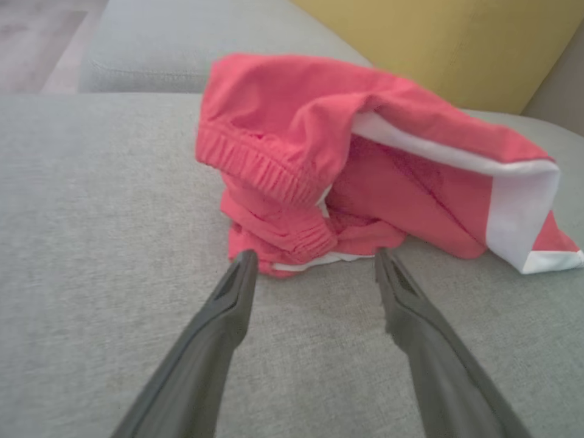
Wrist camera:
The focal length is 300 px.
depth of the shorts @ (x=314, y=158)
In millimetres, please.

about 114 millimetres

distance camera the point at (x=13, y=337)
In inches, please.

about 4.8 inches

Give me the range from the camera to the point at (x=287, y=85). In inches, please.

about 5.4 inches

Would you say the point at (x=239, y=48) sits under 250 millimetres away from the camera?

nope

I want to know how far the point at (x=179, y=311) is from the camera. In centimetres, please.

about 13.8 centimetres

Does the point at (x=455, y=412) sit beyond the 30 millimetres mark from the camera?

yep

